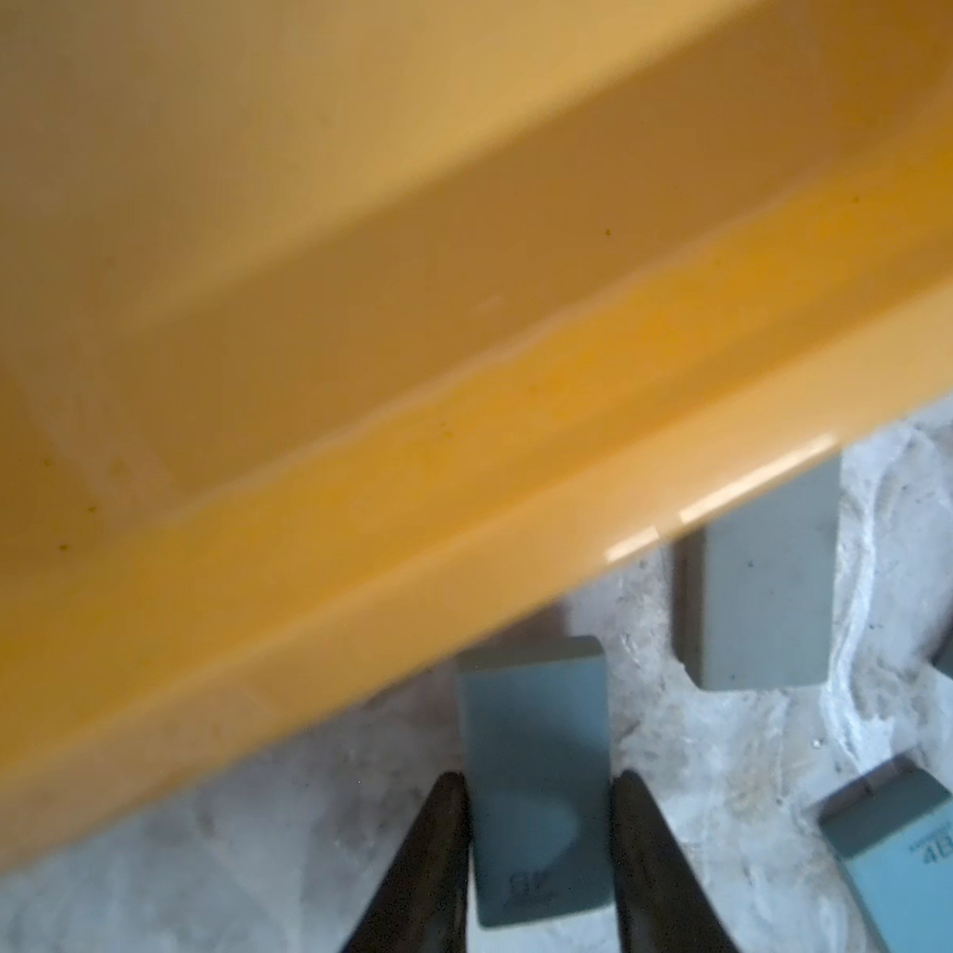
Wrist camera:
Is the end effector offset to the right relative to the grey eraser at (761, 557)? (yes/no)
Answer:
No.
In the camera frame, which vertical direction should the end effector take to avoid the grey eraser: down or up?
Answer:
down
